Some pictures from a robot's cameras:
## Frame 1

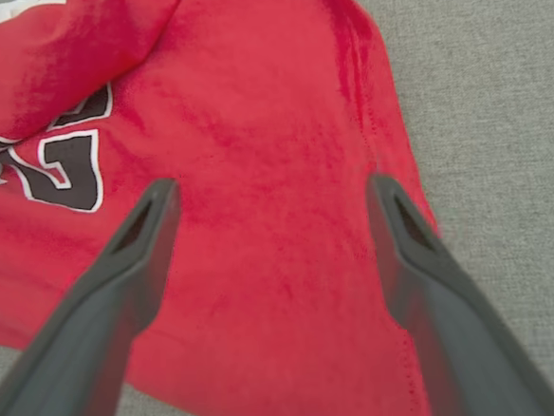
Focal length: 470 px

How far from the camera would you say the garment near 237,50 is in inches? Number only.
8.7

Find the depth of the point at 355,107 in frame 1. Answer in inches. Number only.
7.7

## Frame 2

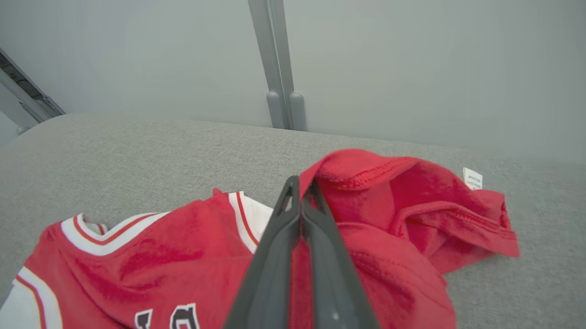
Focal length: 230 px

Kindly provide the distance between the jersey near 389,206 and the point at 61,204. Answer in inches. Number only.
14.6

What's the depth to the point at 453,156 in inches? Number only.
10.9

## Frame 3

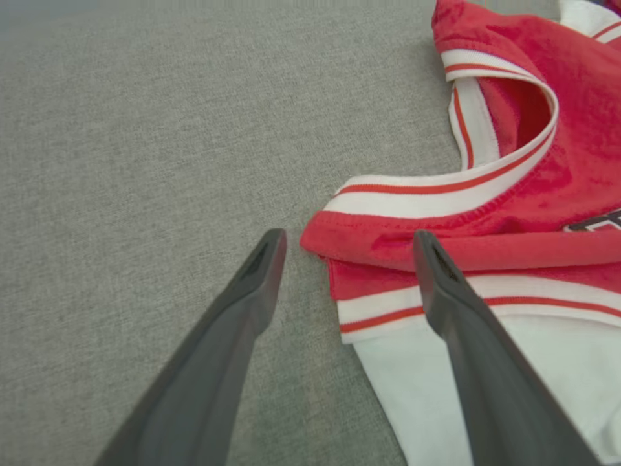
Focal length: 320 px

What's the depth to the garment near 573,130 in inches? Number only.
6.0

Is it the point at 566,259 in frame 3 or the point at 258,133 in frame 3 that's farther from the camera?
point at 258,133 in frame 3

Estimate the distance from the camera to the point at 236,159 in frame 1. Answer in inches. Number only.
7.8

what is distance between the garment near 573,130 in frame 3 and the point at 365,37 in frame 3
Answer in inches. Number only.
5.6

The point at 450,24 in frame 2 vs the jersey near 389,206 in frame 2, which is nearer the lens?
jersey near 389,206 in frame 2

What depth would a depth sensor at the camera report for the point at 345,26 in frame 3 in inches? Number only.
8.5

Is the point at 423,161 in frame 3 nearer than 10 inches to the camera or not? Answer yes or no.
Yes

